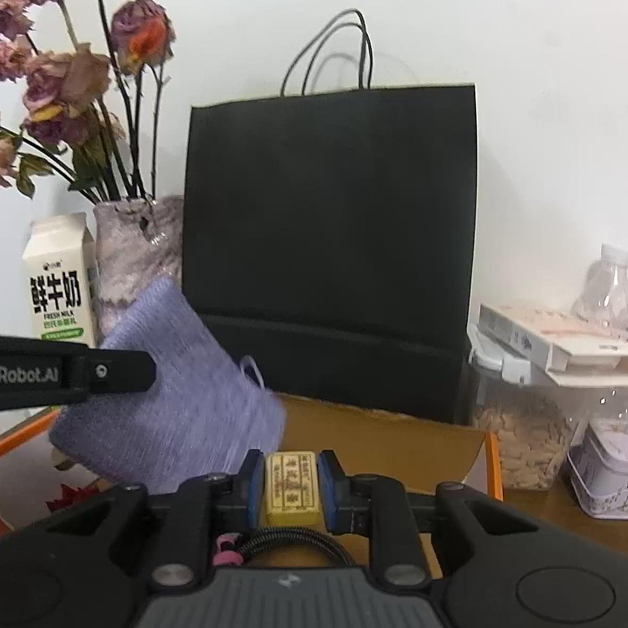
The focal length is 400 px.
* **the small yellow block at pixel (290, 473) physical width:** 15mm
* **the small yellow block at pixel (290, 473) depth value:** 110mm
